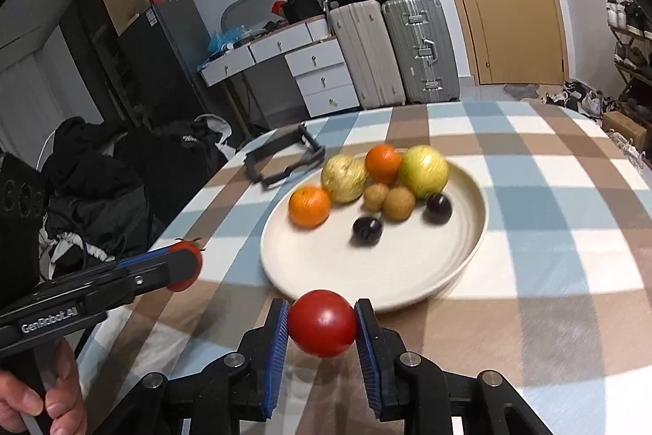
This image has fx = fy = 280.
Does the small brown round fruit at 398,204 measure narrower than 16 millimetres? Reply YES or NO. NO.
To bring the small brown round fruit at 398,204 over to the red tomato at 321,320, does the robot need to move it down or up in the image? Down.
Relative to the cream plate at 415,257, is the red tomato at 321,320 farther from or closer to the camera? Closer.
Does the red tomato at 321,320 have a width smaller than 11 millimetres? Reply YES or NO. NO.
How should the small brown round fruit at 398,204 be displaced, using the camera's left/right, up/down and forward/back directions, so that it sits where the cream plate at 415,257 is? Right 8 millimetres, down 44 millimetres, back 21 millimetres.
